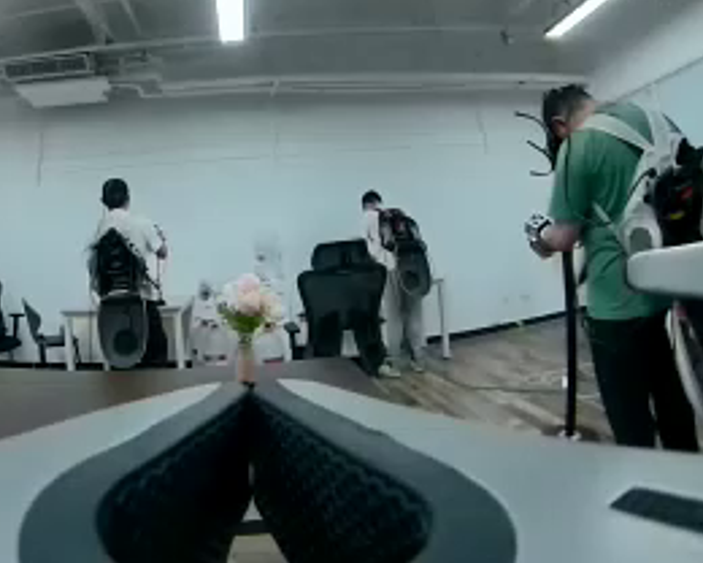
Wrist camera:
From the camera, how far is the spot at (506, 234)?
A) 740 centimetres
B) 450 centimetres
B

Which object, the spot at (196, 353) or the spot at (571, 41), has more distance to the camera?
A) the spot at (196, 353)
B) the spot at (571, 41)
B

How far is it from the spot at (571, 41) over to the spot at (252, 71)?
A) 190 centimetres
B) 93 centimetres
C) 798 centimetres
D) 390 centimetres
D

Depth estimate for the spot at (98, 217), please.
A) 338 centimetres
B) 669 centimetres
A

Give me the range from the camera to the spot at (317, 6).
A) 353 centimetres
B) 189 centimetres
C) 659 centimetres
A

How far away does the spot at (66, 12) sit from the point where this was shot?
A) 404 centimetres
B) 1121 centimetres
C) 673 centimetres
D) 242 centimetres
D

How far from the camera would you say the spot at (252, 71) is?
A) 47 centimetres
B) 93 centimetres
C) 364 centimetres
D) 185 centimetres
C

